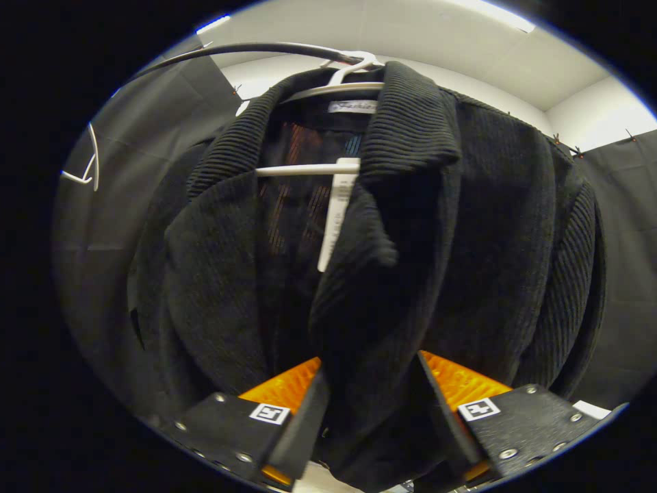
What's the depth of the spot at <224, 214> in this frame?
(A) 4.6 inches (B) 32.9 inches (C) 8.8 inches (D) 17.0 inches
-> (A)
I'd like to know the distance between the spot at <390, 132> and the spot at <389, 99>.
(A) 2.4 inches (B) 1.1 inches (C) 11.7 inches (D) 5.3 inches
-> (B)
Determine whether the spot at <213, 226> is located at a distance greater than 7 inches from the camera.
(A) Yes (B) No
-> (B)
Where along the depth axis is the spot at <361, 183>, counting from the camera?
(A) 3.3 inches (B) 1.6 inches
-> (A)
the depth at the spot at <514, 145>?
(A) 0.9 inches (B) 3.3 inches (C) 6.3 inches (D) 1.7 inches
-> (B)
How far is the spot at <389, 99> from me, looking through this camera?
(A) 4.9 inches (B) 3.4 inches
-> (B)
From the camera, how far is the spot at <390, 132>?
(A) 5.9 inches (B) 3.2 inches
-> (B)
